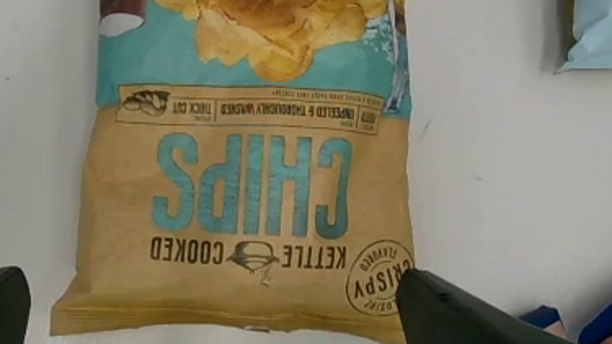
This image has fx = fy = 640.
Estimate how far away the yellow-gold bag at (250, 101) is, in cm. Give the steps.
Physical size ≈ 17.7 cm
Opposite edges: (97, 94), (410, 110)
Size in pixels = sqrt((410 - 97)^2 + (110 - 94)^2) = 313 px
Distance = focal length * physical size / size in pixels = 640 * 17.7 / 313 = 36.2 cm
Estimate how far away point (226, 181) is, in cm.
33.7
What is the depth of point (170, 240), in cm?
33.3
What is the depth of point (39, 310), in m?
0.367
